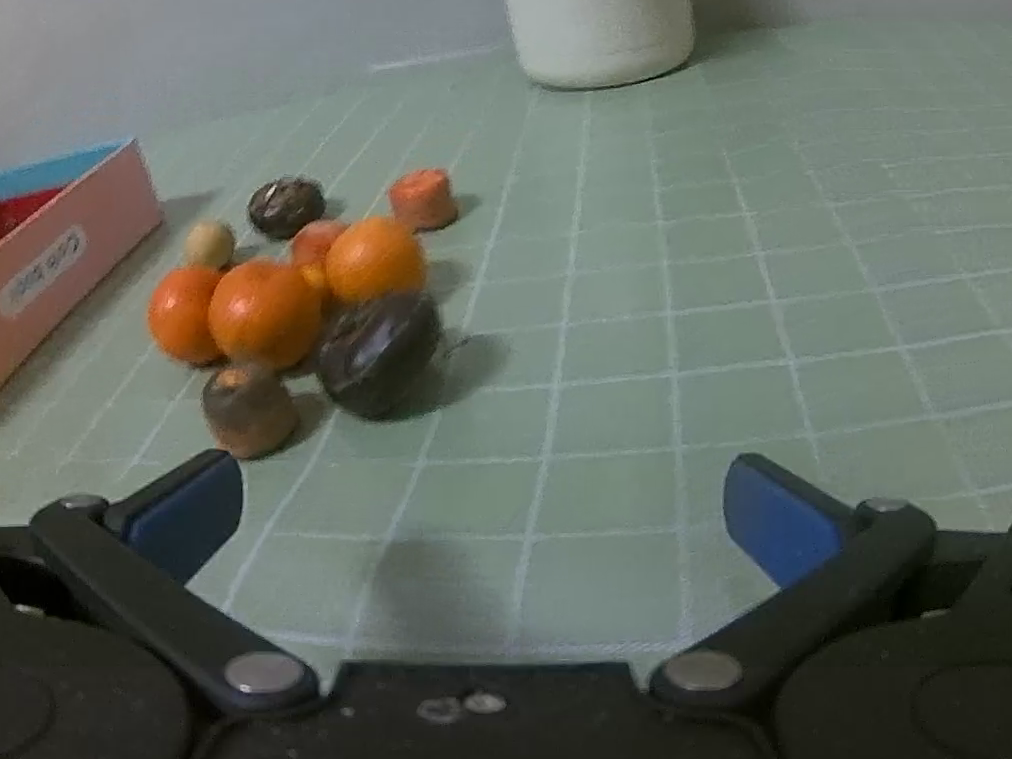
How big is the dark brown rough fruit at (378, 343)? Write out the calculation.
Real size ≈ 4.2 cm
Edges: (338, 404), (413, 292)
Size in pixels = √((413 - 338)² + (404 - 292)²) = 135 px
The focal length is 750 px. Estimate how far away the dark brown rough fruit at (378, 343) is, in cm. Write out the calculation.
Depth = focal length · real size / size in pixels = 750 · 4.2 / 135 = 23.3 cm
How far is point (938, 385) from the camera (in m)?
0.19
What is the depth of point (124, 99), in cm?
70.9
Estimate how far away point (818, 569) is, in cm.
7.2
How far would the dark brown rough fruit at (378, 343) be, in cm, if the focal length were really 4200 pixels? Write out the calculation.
Depth = focal length · real size / size in pixels = 4200 · 4.2 / 135 = 130.7 cm
